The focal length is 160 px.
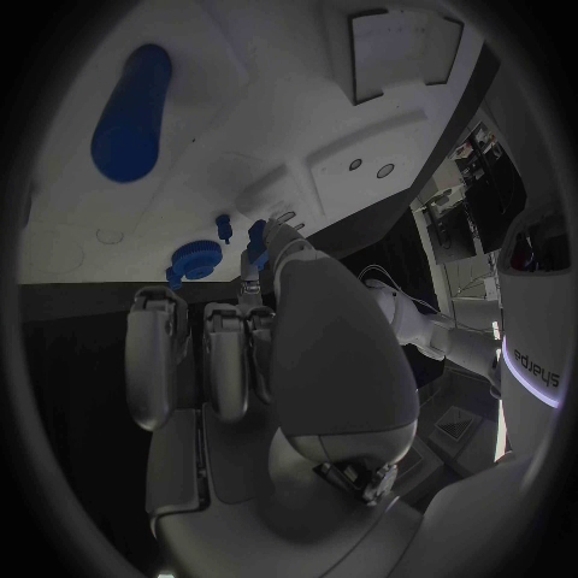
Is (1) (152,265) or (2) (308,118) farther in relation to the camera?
(1) (152,265)

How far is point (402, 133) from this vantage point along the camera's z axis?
9.2 cm

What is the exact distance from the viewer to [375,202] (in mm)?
232

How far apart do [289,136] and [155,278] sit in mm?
215

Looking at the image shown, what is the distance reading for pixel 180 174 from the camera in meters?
0.079

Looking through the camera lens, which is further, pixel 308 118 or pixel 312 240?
pixel 312 240

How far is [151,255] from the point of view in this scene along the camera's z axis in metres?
0.134

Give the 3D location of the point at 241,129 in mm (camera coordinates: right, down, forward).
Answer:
(-25, -73, 73)

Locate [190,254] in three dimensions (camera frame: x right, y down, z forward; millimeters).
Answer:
(-100, -29, 152)

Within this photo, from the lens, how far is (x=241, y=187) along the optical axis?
117 mm

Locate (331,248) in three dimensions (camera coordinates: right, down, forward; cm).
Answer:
(12.9, -9.0, 43.8)

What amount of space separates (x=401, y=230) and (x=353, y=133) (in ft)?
4.955

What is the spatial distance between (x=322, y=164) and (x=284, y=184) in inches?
1.30

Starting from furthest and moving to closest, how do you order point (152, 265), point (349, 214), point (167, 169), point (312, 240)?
1. point (312, 240)
2. point (349, 214)
3. point (152, 265)
4. point (167, 169)

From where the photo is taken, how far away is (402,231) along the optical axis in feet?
3.905

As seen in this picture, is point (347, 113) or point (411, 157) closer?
point (347, 113)

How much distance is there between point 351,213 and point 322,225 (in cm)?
5.1

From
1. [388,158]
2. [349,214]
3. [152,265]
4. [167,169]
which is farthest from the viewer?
[349,214]

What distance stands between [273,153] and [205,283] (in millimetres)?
264

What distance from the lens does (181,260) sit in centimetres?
15.3

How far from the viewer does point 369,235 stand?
18.13 inches

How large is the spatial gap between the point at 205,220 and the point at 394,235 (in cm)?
154.8

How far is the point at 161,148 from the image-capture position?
0.190 ft
